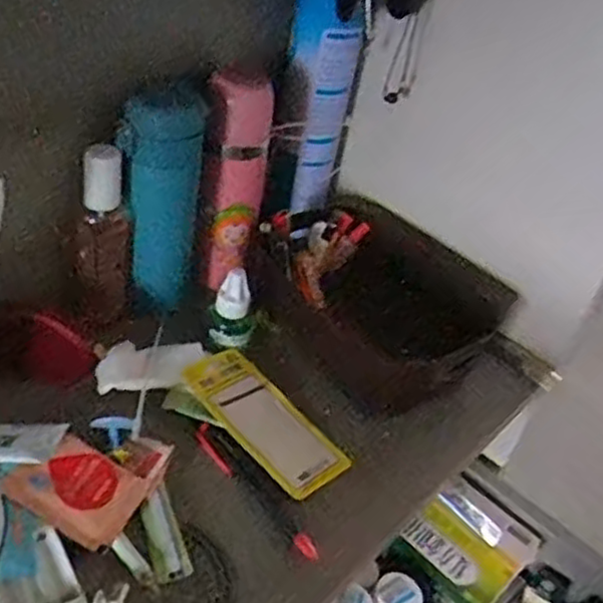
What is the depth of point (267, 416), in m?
0.558
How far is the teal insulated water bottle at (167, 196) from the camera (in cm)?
59.4
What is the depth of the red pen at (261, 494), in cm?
51.3
